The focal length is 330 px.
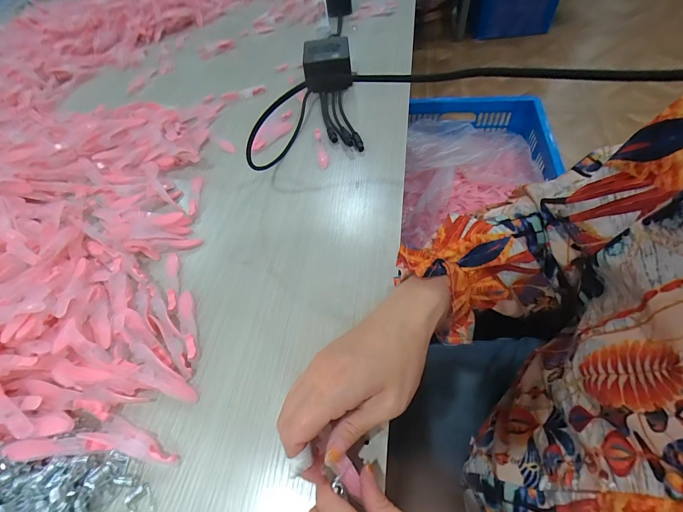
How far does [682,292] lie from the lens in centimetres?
17.9

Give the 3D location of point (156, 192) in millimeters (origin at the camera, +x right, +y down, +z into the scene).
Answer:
(-232, -81, 410)

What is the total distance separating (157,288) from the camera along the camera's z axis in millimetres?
341

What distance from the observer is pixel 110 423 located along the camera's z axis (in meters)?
0.27

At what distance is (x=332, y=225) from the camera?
379 millimetres

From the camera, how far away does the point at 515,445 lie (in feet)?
0.99

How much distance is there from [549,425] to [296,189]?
0.35 meters

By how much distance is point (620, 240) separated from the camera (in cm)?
22.7

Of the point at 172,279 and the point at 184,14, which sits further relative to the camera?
the point at 184,14

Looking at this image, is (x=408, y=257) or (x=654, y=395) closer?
(x=654, y=395)

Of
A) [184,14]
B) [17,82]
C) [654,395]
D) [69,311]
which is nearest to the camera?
[654,395]

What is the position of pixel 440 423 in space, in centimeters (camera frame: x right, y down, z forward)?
(12.7, 21.6, 42.0)

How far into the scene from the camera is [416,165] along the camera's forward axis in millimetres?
948

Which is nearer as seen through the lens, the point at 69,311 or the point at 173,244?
the point at 69,311

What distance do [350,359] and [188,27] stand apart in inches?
36.39

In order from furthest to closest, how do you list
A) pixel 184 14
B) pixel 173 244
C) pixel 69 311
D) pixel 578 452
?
pixel 184 14, pixel 173 244, pixel 69 311, pixel 578 452

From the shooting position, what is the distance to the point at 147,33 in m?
0.74

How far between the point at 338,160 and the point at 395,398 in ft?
1.04

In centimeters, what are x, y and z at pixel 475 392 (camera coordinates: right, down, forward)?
(17.7, 18.0, 43.0)

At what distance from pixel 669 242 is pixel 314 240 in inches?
11.24

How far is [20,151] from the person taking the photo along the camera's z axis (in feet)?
1.48

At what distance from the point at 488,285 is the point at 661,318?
0.10m

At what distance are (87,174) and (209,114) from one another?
0.20m
